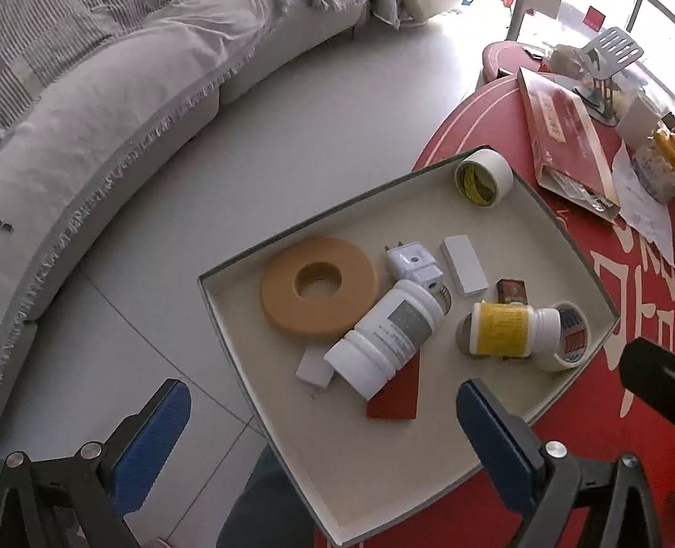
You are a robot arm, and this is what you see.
Q1. depth of the surface at (335, 361)
(Unit: centimetres) Round it.
A1. Approximately 17 cm

Q2. does the surface at (330, 197) sit closer to the lens than the surface at (224, 511) does
Write 1 for yes and 0 for no.
A2. 0

Q3. How far is the surface at (224, 511) away from the surface at (335, 361), in centimetres? Round it.
A3. Approximately 64 cm

